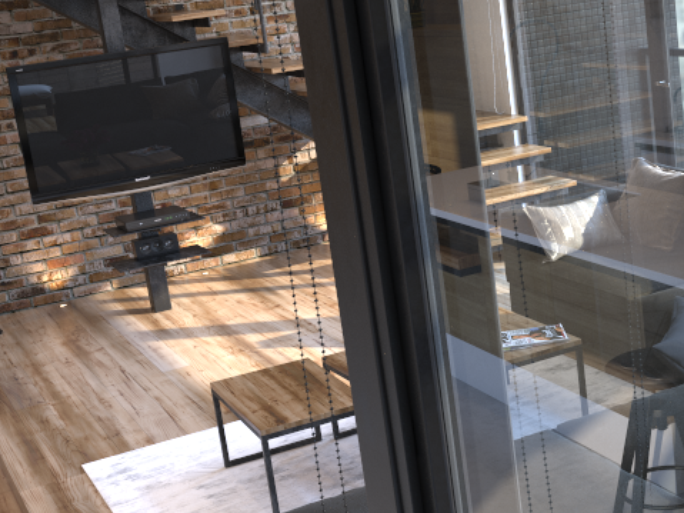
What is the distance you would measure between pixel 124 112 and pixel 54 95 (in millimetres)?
379

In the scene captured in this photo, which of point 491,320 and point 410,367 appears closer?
point 491,320

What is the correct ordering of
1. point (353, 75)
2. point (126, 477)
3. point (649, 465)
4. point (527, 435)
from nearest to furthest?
point (649, 465)
point (527, 435)
point (353, 75)
point (126, 477)

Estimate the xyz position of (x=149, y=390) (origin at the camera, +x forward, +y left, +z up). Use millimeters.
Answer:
(6132, 901, -633)

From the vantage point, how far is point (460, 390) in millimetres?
1335

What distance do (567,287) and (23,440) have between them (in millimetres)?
4953

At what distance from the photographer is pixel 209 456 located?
5.17 metres

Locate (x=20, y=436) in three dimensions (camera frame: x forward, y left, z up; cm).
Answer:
(577, 140, -79)

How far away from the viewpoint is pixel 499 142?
3.73 feet

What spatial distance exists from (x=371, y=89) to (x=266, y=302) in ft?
20.1

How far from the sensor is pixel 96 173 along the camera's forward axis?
7.15 m

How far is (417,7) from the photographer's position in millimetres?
1233

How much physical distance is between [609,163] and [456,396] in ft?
1.45

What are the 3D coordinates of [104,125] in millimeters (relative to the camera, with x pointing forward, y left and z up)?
(7120, 1283, 719)

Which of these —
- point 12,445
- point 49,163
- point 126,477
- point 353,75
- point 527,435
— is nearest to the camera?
point 527,435

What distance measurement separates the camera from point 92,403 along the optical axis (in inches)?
239

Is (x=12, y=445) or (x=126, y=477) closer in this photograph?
(x=126, y=477)

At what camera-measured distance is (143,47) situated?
7.61 metres

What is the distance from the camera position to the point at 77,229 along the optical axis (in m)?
8.11

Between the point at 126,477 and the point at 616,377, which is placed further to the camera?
the point at 126,477

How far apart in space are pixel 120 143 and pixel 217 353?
1.40 metres

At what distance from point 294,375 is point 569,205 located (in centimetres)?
389

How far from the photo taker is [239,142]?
742cm
